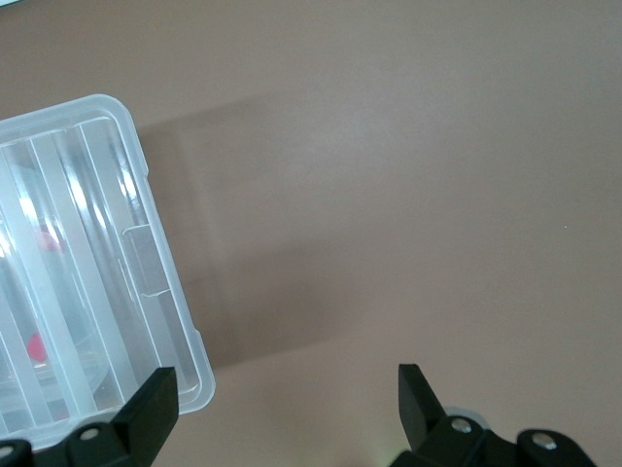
For this image, is point x=116, y=291 less than 130 cm away from the camera? Reply YES or NO.
YES

Estimate the true distance between point x=406, y=304 and point x=247, y=397. Measure in cm.
32.5 cm

Quick check: how far is point x=116, y=291 from point x=490, y=28 in cm?
70.0 cm

Tell me the distance from the viewpoint to point x=247, y=397. Measure in cm.
66.3 cm

Need depth of point x=143, y=118 from the camera. Measure in cm.
59.6 cm

What's the length of the vector from point x=143, y=118 to point x=41, y=23 in cm?
20.6 cm

